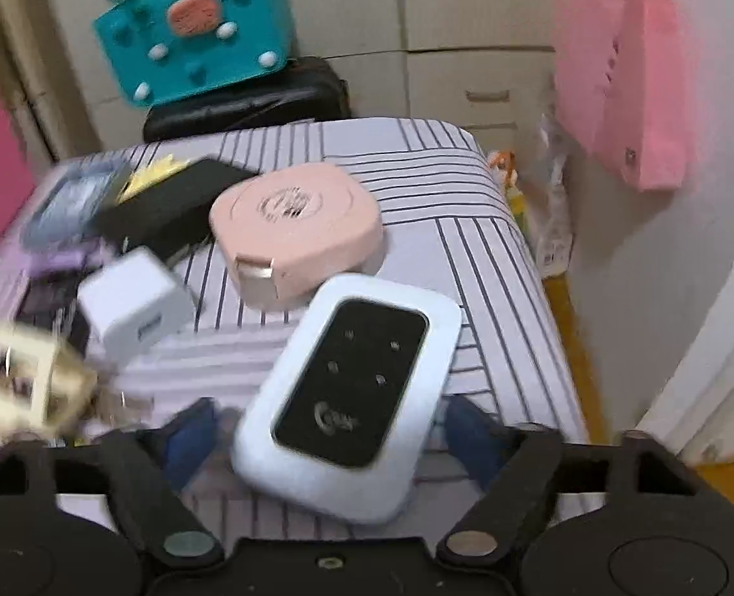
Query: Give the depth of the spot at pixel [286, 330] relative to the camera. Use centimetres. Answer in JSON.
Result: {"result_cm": 19.6}
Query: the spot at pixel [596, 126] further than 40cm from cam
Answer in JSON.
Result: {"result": true}
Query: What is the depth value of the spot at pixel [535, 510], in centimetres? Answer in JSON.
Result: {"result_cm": 6.7}
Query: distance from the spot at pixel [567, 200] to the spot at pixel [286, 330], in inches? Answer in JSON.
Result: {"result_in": 36.6}
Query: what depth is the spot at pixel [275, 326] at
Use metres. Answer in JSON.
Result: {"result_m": 0.198}
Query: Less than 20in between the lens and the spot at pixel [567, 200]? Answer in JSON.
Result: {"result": false}
